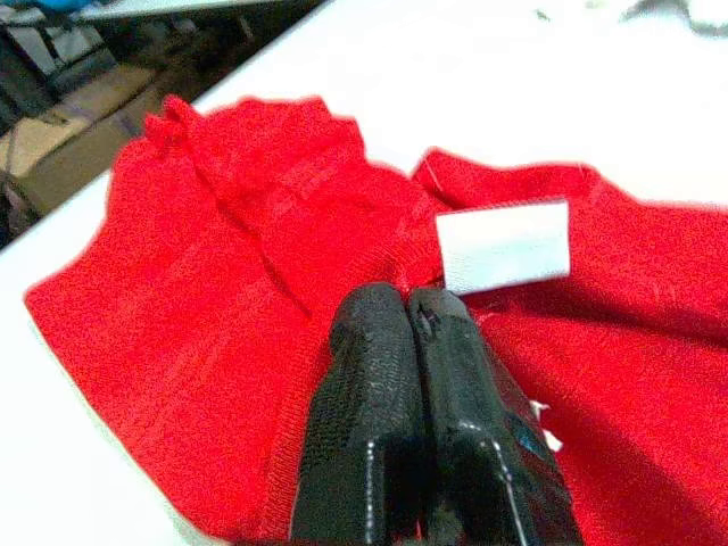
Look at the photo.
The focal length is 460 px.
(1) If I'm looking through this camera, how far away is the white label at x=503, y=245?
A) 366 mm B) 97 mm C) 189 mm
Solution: B)
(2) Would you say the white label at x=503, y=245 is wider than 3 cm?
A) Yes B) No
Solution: B)
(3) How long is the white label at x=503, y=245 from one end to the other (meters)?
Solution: 0.029 m.
